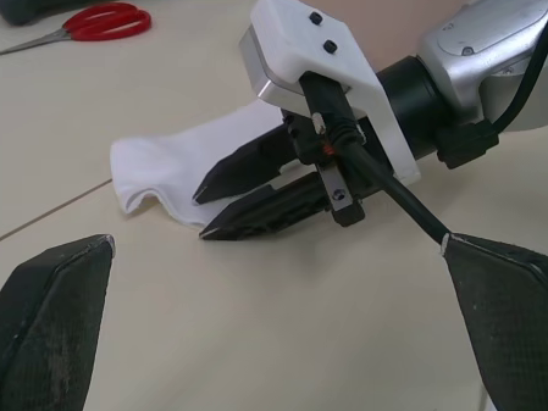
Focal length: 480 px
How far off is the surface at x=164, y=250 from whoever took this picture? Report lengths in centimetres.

25.9

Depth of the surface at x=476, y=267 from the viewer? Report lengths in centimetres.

9.1

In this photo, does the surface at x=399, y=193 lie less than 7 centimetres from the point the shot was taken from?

no

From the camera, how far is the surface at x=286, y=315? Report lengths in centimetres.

22.8

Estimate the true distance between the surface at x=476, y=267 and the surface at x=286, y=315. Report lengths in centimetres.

14.6

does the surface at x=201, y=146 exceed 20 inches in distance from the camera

no

